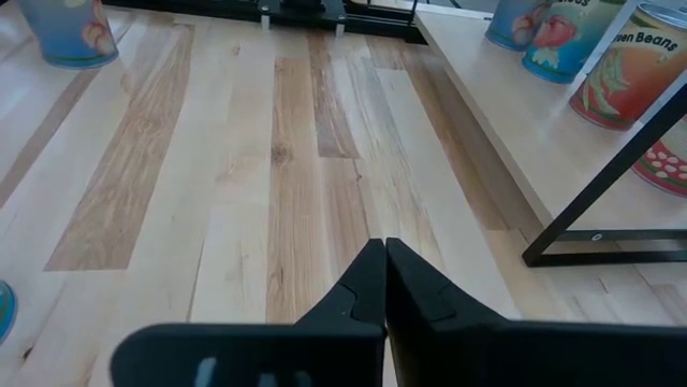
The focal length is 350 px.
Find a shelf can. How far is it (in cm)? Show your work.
Location: (642, 62)
Edge pixels: (609, 47), (666, 88)
Span in pixels = sqrt((666 - 609)^2 + (88 - 47)^2) = 70 px
True span ≈ 6.2 cm
Depth = focal length * true span / span in pixels = 350 * 6.2 / 70 = 31.0 cm
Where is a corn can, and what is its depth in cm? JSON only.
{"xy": [523, 22], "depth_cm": 44.8}
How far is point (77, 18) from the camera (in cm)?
32.5
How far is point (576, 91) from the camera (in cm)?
38.2
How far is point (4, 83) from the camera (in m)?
0.323
